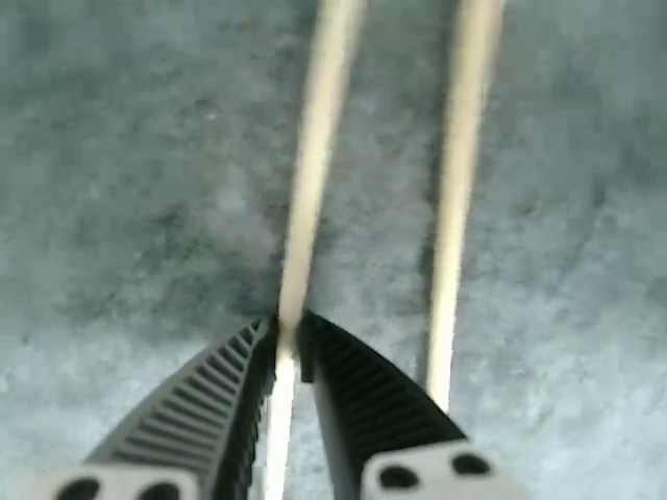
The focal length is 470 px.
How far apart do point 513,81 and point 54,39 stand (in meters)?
0.109

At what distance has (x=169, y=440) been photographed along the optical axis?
0.084 m

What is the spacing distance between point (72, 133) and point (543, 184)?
12.2 cm

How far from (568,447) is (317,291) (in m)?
0.106

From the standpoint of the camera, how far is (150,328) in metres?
0.139

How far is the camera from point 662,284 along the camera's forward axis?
141 mm

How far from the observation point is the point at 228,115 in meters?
0.116

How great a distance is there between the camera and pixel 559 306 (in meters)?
0.143

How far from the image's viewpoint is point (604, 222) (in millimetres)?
132

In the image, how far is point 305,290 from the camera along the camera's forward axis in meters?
0.139

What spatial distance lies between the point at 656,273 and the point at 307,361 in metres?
0.106

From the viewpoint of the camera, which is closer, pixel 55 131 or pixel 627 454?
pixel 55 131

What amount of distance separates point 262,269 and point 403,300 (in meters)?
0.044

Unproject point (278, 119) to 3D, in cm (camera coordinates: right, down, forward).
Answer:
(-1.3, -3.4, 11.7)

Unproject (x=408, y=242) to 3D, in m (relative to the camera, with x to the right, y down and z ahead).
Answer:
(0.022, -0.004, 0.136)

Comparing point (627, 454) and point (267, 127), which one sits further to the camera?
point (627, 454)

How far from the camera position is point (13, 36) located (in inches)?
4.21

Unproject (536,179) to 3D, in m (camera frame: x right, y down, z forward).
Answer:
(0.056, -0.021, 0.127)

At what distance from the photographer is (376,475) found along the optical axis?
73 millimetres

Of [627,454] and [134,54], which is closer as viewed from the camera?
[134,54]
